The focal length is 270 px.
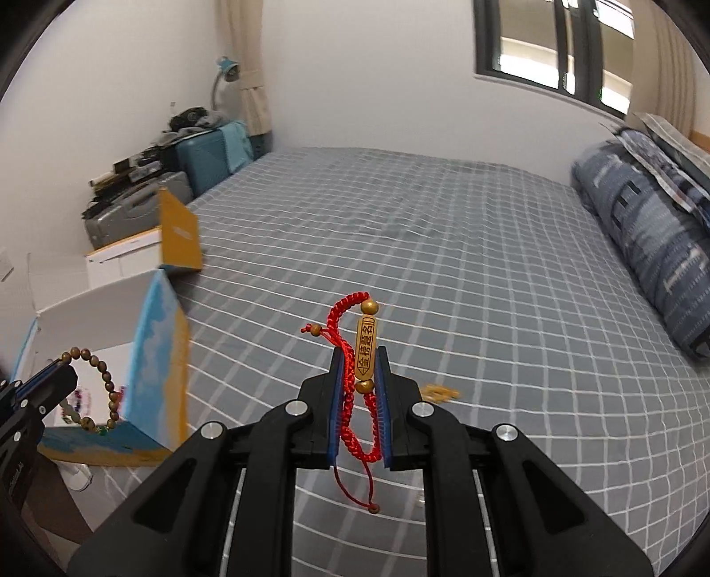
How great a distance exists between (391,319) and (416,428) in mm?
334

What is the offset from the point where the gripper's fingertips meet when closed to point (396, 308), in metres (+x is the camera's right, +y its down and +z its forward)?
(0.051, -0.006, 0.298)

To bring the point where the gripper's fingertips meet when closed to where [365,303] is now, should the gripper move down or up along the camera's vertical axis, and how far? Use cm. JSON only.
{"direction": "up", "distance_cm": 3.0}

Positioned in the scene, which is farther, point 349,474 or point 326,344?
point 326,344

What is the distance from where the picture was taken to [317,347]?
362 mm

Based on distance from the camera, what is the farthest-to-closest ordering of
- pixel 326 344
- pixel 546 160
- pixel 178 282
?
1. pixel 546 160
2. pixel 178 282
3. pixel 326 344

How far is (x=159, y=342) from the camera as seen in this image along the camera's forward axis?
256 mm

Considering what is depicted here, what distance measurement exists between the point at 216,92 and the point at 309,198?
0.999 metres

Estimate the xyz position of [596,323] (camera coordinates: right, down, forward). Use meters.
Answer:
(0.440, 0.065, 0.373)

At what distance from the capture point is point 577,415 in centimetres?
24.5

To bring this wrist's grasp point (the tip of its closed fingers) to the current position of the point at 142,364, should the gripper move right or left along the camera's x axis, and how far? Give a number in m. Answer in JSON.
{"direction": "left", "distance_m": 0.224}

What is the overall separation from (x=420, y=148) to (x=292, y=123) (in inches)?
25.04

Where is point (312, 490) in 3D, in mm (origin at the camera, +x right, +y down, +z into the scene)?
(-50, 199, 213)

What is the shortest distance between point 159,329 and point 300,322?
8.14 inches

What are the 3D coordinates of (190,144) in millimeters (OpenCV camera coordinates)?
(-704, -587, 836)

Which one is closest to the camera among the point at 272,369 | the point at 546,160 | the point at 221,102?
the point at 272,369

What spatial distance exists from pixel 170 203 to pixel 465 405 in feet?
1.682

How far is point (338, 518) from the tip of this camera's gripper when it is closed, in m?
0.190

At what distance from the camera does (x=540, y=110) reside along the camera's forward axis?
0.738m

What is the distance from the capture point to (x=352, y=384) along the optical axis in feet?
0.372

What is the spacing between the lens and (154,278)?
11.29 inches

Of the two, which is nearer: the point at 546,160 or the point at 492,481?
the point at 492,481

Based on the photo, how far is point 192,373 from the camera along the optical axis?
0.315m

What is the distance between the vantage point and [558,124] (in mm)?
738

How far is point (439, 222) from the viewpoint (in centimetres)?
68.7

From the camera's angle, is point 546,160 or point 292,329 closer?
point 292,329

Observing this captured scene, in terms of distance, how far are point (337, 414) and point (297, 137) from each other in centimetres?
139.0
